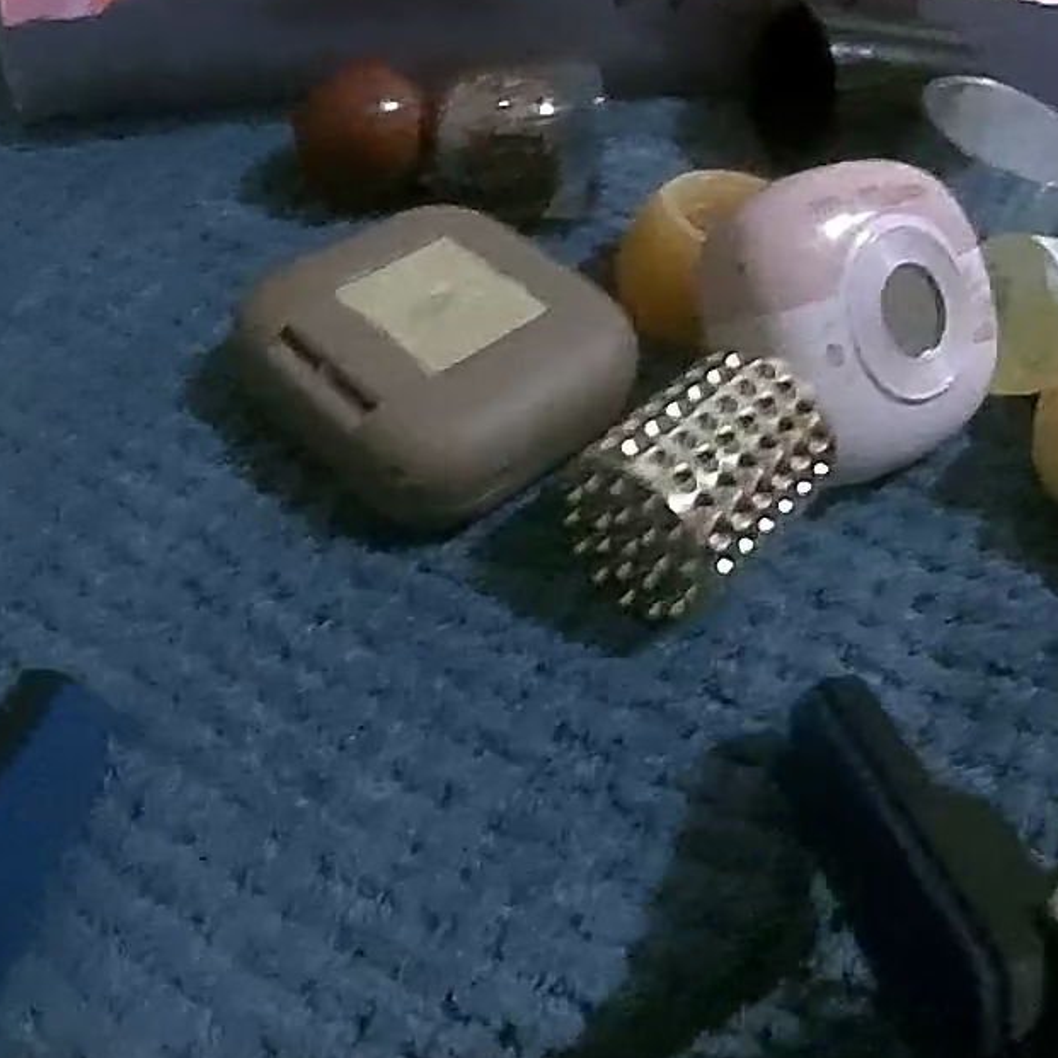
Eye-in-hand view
[request] With the red-capped jar as the reference, is the studded metal cylinder to its left or right in the image?
[reply] right
[request] Getting the purple box @ (1043, 57) to the studded metal cylinder means moving it which way on screen, right or left?
[reply] left
[request] Would you say the studded metal cylinder is closer to the viewer than the red-capped jar, or farther from the viewer?
[reply] closer
[request] Benchmarked against the purple box @ (1043, 57), is the studded metal cylinder farther or closer from the viewer's standpoint?
[reply] closer
[request] Someone wants to drag the purple box @ (1043, 57) to the grey square case @ (430, 363). Do they drag it right or left in the picture?
[reply] left
[request] Considering only the vertical axis of the image, is the studded metal cylinder down or up from the red-capped jar?
[reply] down
